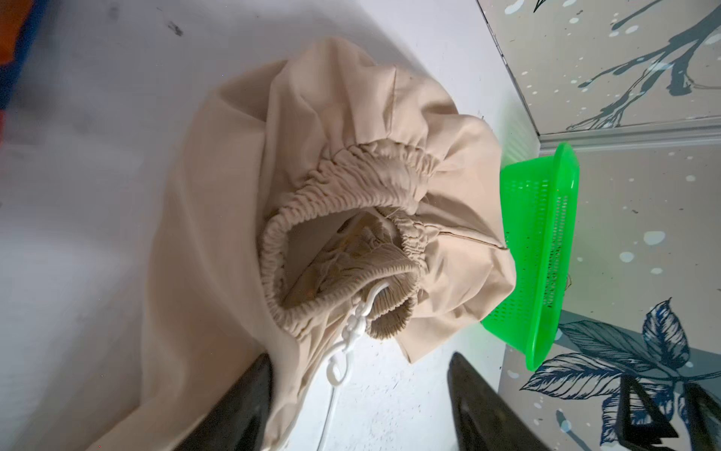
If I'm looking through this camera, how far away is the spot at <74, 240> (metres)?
0.115 metres

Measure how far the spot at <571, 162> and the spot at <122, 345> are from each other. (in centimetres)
67.7 centimetres

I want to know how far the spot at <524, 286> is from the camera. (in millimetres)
425 millimetres

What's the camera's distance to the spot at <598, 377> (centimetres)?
58.7 centimetres

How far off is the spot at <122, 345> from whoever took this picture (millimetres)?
131 millimetres

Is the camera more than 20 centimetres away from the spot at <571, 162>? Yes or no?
yes

